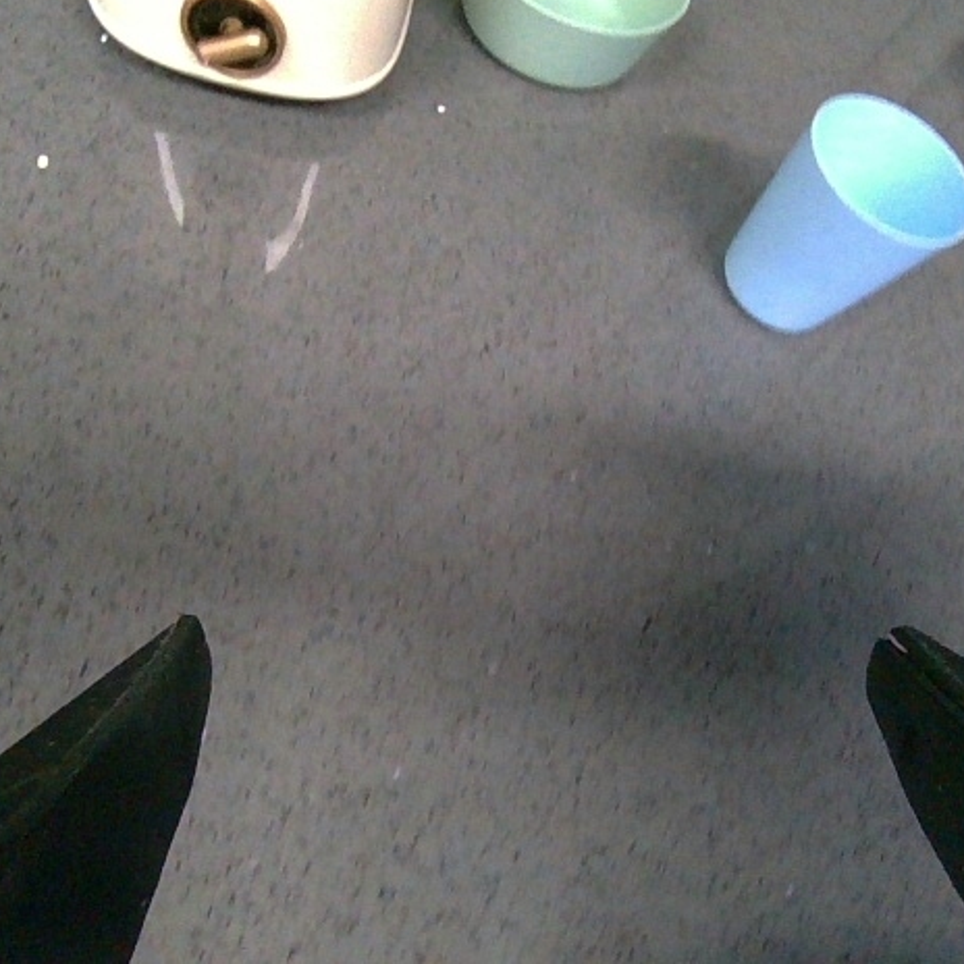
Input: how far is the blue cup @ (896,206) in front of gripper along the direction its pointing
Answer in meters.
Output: 0.30
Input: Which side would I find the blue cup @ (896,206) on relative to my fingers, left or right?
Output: right
